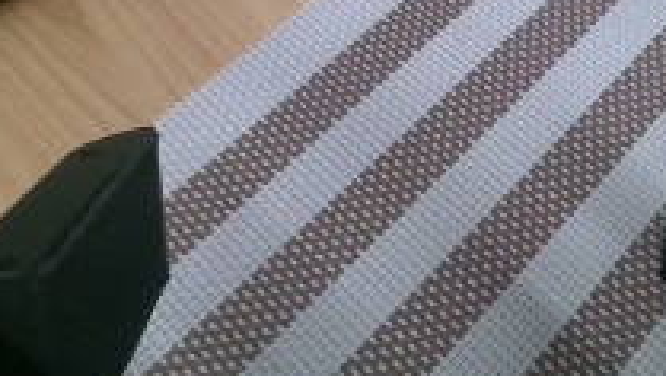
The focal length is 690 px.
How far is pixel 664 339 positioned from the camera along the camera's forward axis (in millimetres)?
121

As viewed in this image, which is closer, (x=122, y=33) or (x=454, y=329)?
(x=454, y=329)

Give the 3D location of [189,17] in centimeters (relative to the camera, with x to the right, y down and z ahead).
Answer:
(-3.1, -3.8, 15.1)

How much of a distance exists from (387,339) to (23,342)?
69mm

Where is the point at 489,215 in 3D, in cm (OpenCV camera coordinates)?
(2.9, 0.5, 13.0)

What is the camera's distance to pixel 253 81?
143 millimetres

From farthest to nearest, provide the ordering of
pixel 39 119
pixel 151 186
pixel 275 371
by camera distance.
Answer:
pixel 39 119 → pixel 275 371 → pixel 151 186

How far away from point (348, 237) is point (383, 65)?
0.127 ft

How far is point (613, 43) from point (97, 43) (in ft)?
0.365

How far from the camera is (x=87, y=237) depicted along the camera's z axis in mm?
74

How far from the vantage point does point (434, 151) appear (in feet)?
0.446

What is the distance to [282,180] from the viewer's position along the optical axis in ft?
0.441

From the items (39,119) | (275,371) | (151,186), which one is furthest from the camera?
(39,119)

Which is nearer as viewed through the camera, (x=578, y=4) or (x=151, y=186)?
(x=151, y=186)

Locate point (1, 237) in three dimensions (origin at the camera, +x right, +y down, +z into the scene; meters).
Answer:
(-0.033, 0.005, 0.070)

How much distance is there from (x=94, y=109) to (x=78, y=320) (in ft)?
0.260

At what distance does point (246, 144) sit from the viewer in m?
0.137

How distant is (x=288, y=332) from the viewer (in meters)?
0.123

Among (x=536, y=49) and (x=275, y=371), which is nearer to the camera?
(x=275, y=371)

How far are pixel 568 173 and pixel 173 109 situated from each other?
8.0 centimetres

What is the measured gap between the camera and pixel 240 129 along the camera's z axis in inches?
5.47

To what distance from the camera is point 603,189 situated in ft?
0.432
